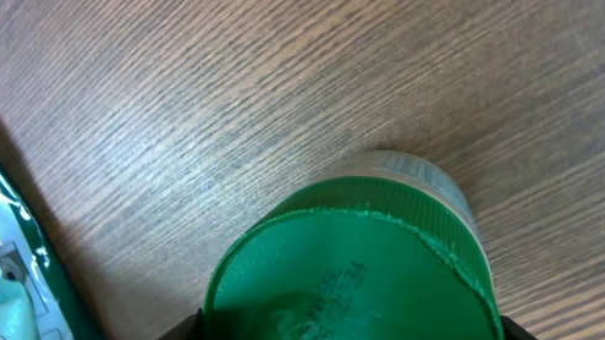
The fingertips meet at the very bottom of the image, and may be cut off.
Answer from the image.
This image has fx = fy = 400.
tool tip to the green-lidded container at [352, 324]: 1.5 cm.
